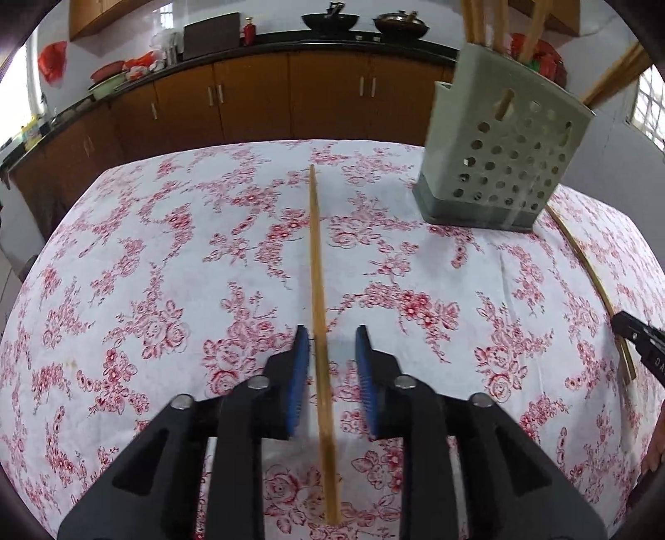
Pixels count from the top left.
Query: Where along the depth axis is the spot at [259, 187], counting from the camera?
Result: 21.4 cm
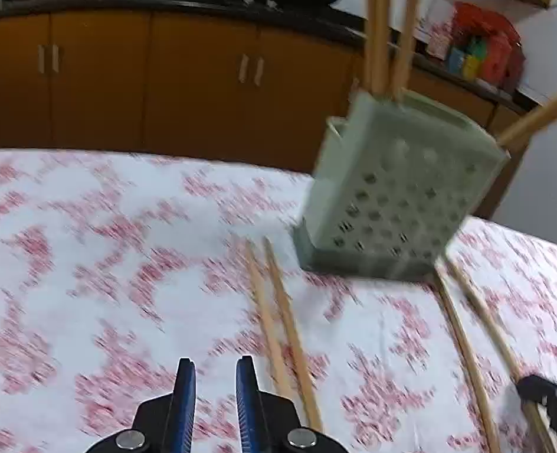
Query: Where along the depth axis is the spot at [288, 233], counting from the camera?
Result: 31.6 cm
